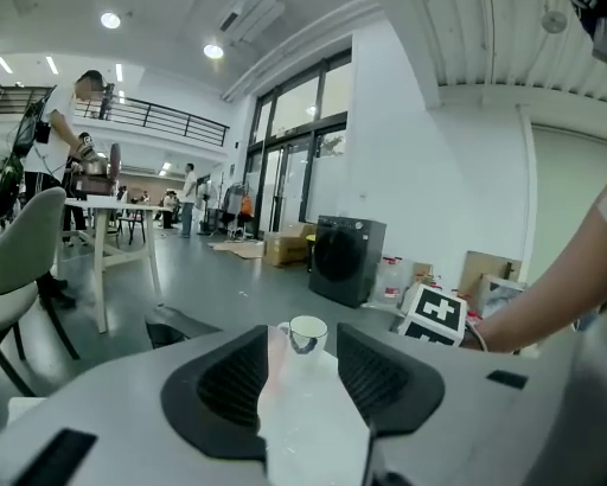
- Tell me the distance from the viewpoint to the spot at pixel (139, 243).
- 2619 mm
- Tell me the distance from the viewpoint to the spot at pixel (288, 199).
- 3938 mm
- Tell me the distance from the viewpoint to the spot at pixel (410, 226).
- 2062 mm
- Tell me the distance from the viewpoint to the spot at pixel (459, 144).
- 1594 mm
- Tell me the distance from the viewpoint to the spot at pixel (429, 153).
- 1838 mm
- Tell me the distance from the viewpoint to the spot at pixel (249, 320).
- 1287 mm
